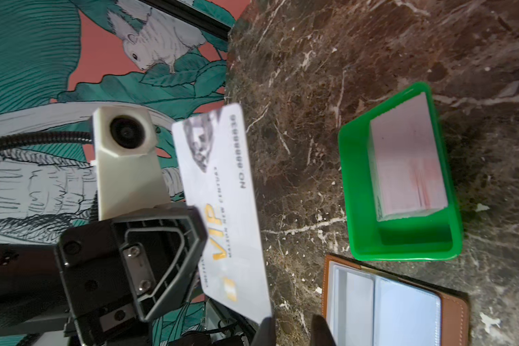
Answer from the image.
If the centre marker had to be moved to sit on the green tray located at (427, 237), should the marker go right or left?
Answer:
Right.
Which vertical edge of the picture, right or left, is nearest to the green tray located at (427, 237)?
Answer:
Right.
